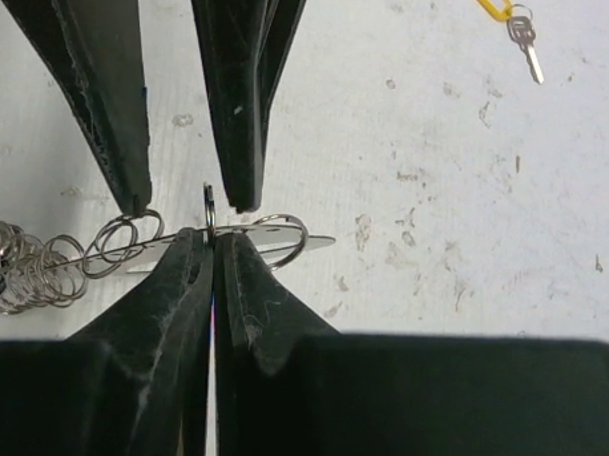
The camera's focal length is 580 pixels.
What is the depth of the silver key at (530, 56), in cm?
44.1
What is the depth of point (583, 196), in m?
0.41
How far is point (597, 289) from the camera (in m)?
0.39
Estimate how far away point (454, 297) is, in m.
0.35
